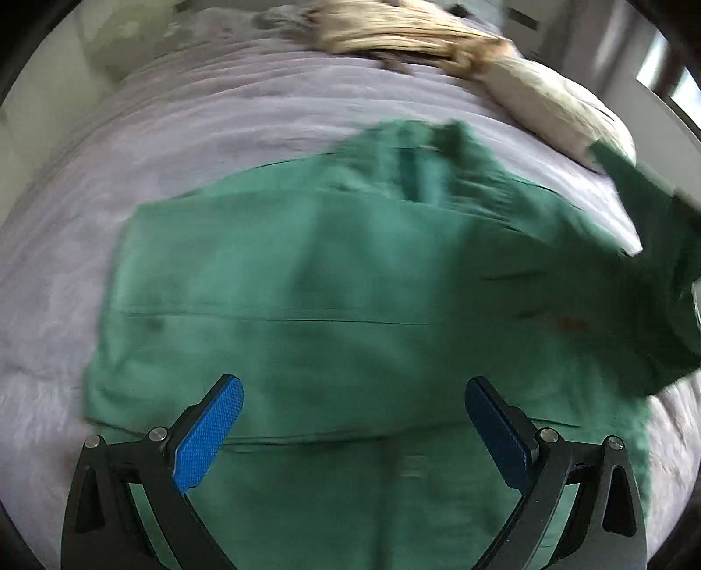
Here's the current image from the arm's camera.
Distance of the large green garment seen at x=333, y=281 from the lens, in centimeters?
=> 16.9 cm
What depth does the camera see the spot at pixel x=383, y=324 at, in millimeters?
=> 162 mm
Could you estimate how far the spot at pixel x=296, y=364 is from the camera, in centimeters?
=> 15.2 cm
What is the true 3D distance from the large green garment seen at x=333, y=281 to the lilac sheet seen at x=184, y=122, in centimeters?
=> 34.6 cm
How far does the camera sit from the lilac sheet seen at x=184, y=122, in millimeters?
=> 267 mm
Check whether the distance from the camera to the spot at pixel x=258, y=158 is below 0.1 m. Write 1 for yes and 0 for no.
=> 0
